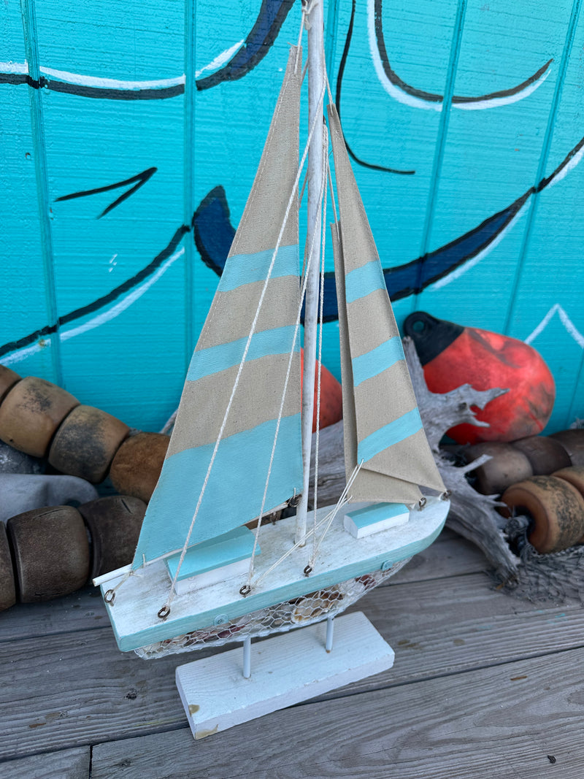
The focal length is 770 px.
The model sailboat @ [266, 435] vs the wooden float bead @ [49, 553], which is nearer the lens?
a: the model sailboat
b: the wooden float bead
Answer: a
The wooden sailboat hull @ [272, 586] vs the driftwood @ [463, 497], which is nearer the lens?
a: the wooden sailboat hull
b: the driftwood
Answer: a
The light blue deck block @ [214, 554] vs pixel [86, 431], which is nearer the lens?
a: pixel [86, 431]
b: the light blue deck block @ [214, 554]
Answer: b
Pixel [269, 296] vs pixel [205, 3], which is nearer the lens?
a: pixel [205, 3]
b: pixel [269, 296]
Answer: b
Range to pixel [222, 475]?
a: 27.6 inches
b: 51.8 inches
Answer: a
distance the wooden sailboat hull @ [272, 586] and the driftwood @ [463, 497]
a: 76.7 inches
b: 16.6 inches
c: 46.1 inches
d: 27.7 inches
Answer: b
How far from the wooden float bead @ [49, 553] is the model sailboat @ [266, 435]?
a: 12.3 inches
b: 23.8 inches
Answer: a
